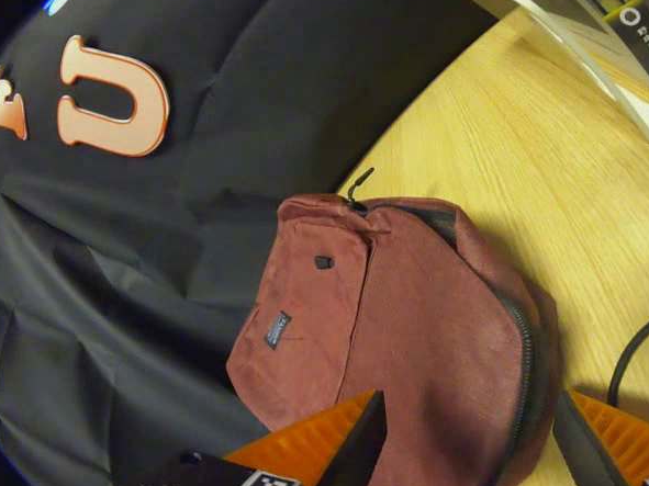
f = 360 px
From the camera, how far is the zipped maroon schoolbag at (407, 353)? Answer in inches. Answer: 8in
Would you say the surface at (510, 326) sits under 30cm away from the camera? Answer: yes
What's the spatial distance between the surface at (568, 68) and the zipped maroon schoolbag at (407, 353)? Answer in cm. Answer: 30cm
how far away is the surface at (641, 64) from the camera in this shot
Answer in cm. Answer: 11cm
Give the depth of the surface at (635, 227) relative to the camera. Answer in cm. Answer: 14cm
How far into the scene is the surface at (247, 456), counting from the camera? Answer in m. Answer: 0.10m
